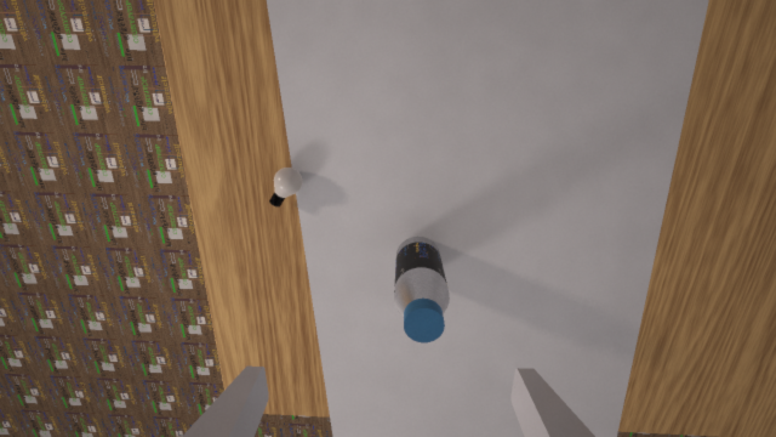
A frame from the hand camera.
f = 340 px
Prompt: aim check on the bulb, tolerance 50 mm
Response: No.

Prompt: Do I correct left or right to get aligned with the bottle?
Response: Right.

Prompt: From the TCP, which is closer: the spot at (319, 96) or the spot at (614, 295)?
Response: The spot at (319, 96).

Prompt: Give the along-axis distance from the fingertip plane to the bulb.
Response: 203 mm.

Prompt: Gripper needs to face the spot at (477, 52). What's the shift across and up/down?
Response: Right 74 mm, up 136 mm.

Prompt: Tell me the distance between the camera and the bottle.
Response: 265 mm.

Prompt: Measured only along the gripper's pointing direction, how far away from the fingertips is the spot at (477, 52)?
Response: 225 mm.

